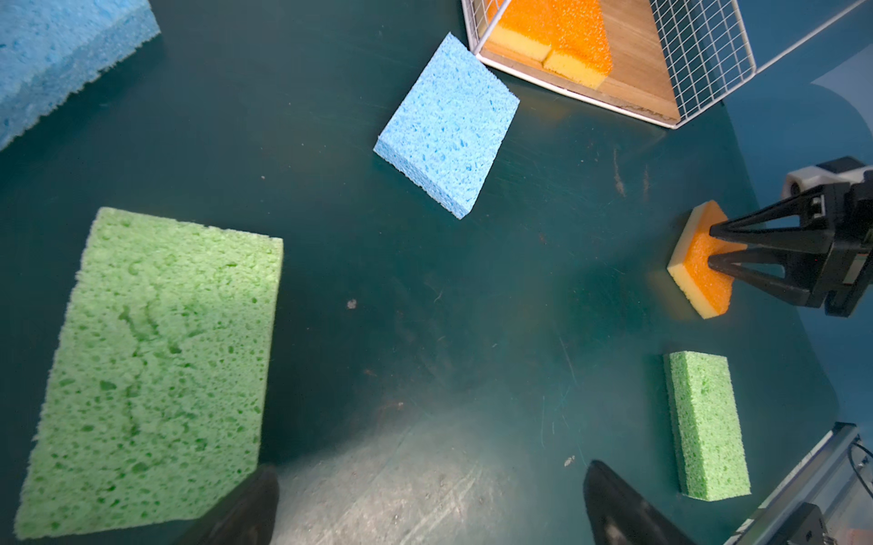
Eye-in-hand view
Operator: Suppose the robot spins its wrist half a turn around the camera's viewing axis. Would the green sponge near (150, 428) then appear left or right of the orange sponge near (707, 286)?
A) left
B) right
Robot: B
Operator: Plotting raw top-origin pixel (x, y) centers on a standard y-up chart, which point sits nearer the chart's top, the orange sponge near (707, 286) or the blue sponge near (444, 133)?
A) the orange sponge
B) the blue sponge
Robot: A
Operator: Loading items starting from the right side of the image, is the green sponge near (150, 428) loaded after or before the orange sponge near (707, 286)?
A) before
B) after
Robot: B
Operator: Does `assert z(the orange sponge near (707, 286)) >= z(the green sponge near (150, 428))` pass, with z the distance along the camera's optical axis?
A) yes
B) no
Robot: A
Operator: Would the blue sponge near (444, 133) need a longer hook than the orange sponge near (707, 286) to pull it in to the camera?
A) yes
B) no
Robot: B
